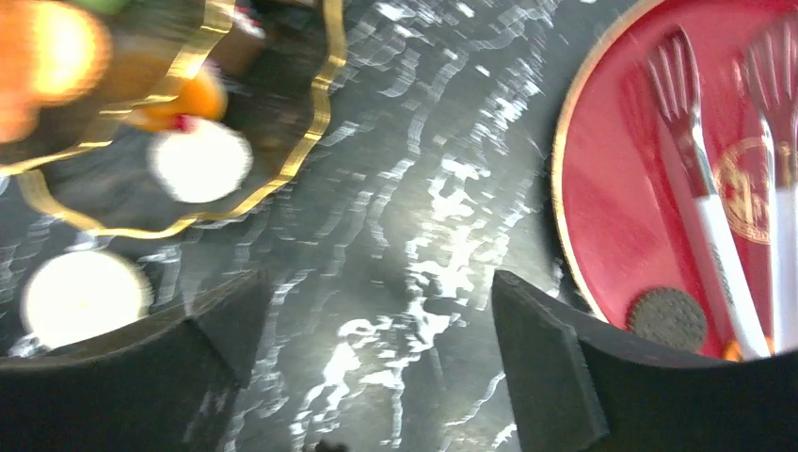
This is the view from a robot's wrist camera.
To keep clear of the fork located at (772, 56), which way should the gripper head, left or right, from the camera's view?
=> Left
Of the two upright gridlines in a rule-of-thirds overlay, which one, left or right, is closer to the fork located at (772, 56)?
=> Right
